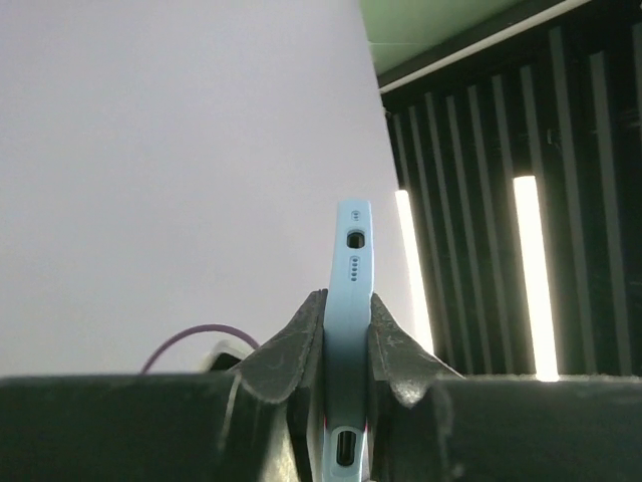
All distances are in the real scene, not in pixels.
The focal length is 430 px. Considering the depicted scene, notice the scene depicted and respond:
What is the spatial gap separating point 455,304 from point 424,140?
1.004 m

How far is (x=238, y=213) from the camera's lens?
2.561 feet

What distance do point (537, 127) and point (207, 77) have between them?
157.0 cm

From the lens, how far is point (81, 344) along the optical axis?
0.679 meters

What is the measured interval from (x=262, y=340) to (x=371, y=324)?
0.726 metres

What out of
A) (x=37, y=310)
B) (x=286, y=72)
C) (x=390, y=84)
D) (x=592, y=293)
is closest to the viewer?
(x=37, y=310)

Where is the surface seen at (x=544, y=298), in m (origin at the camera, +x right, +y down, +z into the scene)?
(1.052, 0.272, 1.949)

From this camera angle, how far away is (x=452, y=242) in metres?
2.460

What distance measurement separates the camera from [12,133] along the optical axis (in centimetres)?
63.9

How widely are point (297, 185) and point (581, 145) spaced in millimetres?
1425

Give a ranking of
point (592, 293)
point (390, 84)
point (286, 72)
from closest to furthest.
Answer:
1. point (286, 72)
2. point (592, 293)
3. point (390, 84)

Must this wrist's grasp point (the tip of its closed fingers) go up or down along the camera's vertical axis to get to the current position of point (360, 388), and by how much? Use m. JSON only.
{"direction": "down", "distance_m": 0.018}

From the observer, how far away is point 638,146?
1567 mm

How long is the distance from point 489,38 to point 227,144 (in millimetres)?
1444

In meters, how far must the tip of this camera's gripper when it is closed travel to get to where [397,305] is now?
0.806

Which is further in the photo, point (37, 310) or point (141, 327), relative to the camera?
point (141, 327)

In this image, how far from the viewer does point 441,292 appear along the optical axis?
8.703ft

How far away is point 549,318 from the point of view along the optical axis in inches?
76.69

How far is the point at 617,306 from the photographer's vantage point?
5.384ft

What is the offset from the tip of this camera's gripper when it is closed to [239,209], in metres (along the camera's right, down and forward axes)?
(-0.153, -0.076, 0.631)

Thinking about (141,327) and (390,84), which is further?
(390,84)

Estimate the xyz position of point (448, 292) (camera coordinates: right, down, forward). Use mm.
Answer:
(790, 319, 2604)

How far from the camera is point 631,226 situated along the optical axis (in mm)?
1582

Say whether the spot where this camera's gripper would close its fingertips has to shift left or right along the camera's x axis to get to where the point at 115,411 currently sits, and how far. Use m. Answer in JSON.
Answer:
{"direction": "left", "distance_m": 0.025}

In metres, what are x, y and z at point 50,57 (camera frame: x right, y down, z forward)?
(-0.392, -0.266, 0.656)

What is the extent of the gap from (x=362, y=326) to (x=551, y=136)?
2.035 meters

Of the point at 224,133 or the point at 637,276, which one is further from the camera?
the point at 637,276
